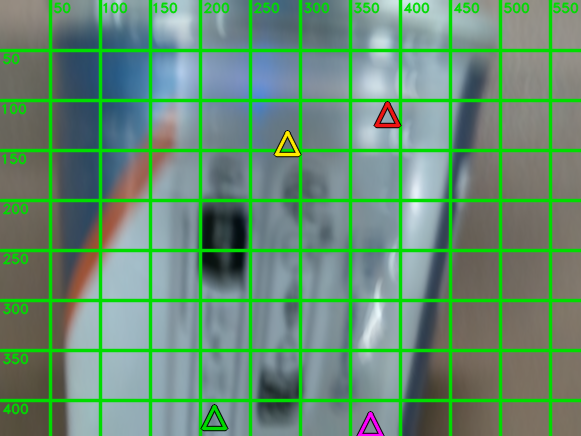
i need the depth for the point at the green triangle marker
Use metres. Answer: 0.086 m
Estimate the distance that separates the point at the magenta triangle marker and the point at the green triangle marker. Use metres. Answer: 0.028 m
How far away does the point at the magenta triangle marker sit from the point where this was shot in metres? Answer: 0.092 m
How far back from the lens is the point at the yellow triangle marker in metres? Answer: 0.080 m
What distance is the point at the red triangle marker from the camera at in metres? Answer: 0.086 m
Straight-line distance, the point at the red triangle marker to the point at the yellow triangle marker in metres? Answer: 0.018 m
